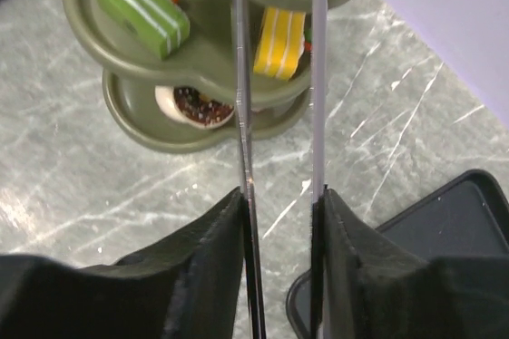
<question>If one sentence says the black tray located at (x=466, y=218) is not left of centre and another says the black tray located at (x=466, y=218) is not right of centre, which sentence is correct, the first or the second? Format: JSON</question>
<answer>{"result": "the first"}</answer>
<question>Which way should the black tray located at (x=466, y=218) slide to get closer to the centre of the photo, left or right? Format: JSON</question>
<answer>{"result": "left"}</answer>
